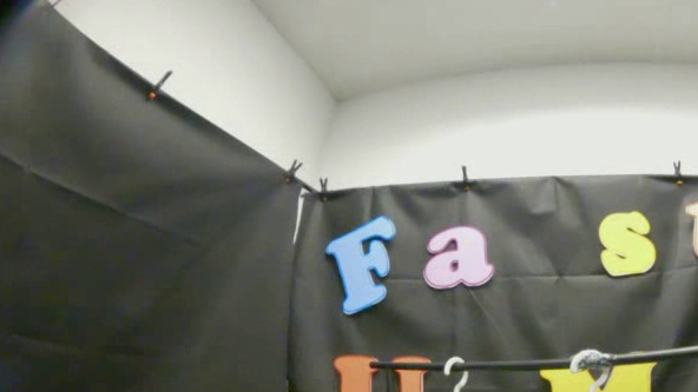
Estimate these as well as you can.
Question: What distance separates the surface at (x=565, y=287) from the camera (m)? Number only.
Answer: 0.89

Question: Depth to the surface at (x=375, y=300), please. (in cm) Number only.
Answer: 109

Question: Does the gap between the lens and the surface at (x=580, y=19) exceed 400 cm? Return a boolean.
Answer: false

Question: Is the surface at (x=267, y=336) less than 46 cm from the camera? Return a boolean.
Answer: false

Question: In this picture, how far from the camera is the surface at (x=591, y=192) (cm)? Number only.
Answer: 100

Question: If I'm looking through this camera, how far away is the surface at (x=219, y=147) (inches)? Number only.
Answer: 46

